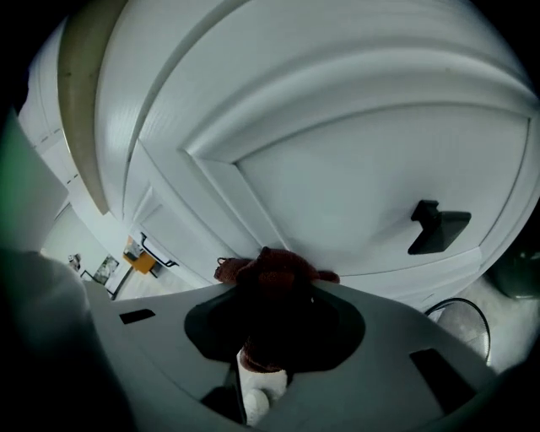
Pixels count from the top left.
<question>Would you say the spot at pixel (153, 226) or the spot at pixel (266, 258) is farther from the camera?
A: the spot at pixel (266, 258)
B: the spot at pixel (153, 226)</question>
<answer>B</answer>
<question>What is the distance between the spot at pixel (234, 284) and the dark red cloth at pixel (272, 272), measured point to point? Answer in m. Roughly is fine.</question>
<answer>0.03 m</answer>
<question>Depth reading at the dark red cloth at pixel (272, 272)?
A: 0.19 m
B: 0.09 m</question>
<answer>B</answer>
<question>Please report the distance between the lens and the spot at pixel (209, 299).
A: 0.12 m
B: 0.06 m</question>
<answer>B</answer>
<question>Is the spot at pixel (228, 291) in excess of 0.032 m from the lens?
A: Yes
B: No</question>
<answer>A</answer>
